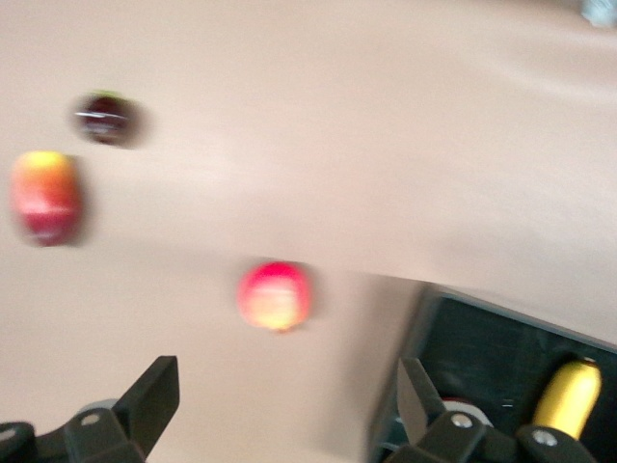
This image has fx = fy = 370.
Which lies at the greater depth: the spot at (40,299) or the pomegranate at pixel (275,295)? Answer: spot at (40,299)
Which lies at the greater depth: the dark fruit at pixel (106,118) or the spot at (65,263)? Answer: spot at (65,263)
What's the camera's distance to the mango at pixel (43,196)? [cm] Roughly is fine. Digits only. Answer: 45
Given 70 centimeters, is the spot at (357,184) nearer the camera than that? (yes/no) Answer: Yes.
Calculate the distance from the mango at pixel (43,196) to the dark fruit at pixel (106,118). [cm] Roughly is fine. Digits only. Answer: 12
Would the spot at (263,221) be more than 70 centimeters from the camera in this shot? (yes/no) Answer: No.
